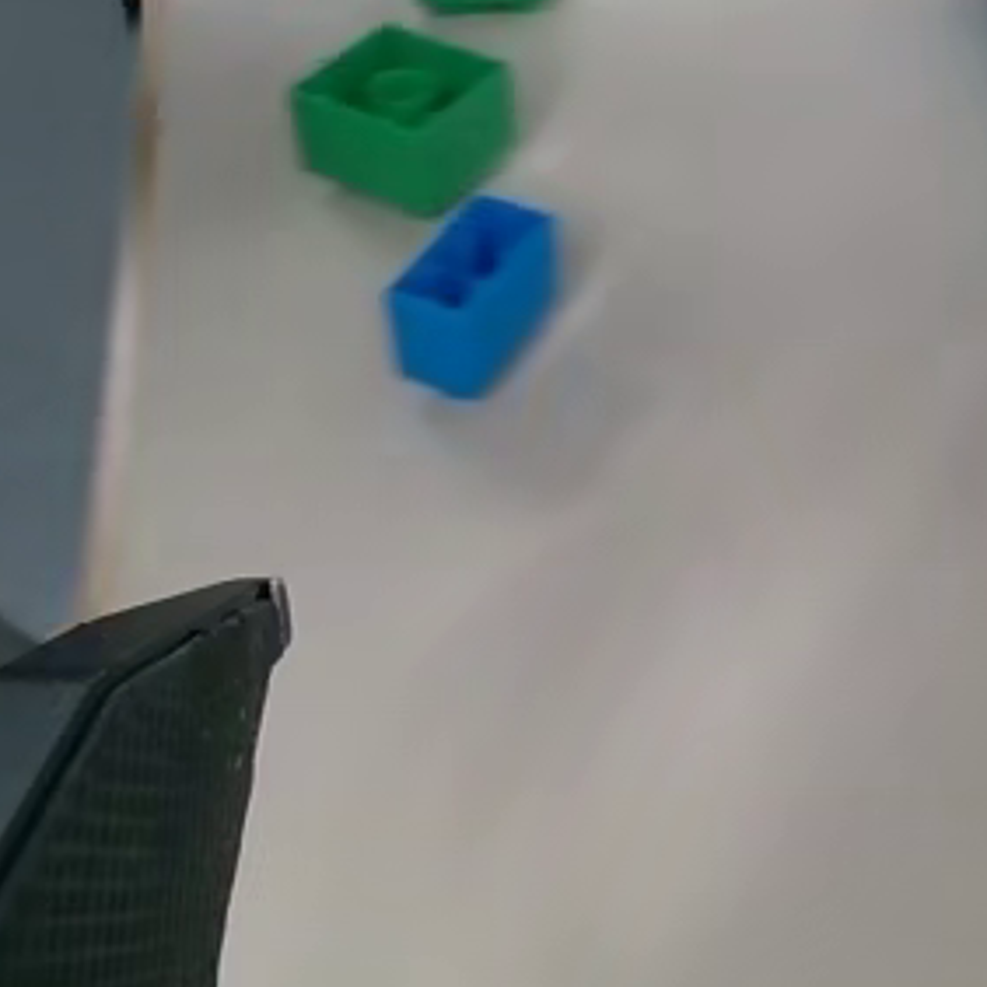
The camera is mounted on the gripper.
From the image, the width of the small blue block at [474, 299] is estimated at 2.5 cm.
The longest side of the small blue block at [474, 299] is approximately 3.7 cm.
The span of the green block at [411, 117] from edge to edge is 4.2 cm.
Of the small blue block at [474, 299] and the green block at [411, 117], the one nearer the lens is the small blue block.
